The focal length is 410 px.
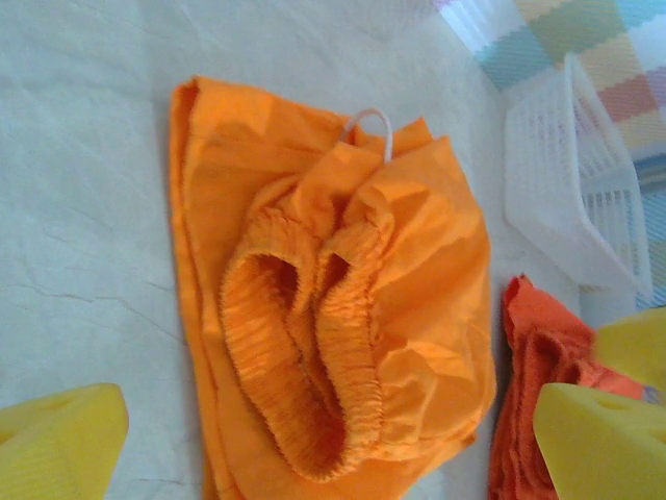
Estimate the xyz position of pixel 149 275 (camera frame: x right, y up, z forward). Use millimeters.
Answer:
(-98, -13, 223)

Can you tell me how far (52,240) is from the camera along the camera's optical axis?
0.639ft

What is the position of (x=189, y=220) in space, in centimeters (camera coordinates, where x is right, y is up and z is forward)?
(-7.9, 1.8, 23.6)

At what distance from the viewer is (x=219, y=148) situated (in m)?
0.240

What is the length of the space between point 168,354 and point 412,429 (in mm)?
160

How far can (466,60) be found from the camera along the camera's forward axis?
22.21 inches

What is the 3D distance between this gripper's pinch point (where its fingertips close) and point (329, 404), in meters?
0.179

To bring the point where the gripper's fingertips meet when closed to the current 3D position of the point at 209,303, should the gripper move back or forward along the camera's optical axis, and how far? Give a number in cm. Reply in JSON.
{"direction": "forward", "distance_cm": 13.8}

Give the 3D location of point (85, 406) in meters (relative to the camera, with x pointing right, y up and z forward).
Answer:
(-0.047, -0.030, 0.079)

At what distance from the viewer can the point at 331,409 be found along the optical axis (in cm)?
26.0

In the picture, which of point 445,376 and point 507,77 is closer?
point 445,376

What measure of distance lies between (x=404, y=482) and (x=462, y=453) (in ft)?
0.454

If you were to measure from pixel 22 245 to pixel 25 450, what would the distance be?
6.19 inches

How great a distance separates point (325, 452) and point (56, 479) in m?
0.194

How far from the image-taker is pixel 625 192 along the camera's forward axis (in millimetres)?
729

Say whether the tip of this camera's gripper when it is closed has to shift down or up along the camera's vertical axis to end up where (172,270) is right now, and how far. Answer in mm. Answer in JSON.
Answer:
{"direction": "up", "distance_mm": 24}

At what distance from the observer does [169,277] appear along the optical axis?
0.231m

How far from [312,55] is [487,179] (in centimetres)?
30.7

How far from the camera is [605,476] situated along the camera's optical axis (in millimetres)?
72

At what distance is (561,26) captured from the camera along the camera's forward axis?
20.63 inches

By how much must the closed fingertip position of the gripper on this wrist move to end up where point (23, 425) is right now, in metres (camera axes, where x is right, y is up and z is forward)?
(-0.054, 0.005, -0.022)

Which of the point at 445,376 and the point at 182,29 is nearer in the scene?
the point at 182,29

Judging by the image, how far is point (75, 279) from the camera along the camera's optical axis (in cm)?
19.9

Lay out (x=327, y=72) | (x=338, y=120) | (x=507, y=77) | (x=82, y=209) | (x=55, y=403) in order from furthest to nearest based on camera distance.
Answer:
1. (x=507, y=77)
2. (x=327, y=72)
3. (x=338, y=120)
4. (x=82, y=209)
5. (x=55, y=403)

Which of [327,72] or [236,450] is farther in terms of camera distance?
[327,72]

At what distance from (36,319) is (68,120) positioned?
101 millimetres

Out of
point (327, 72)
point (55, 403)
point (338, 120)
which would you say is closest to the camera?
point (55, 403)
